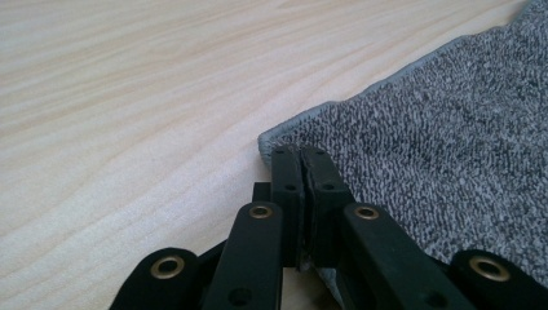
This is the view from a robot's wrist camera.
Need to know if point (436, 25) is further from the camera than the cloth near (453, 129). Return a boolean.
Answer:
True
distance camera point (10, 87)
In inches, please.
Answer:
The depth is 5.4 inches.
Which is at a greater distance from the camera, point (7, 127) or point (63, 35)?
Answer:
It's point (63, 35).
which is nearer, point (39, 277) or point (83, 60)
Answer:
point (39, 277)
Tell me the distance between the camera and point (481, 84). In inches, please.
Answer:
Point (481, 84) sits about 5.8 inches away.
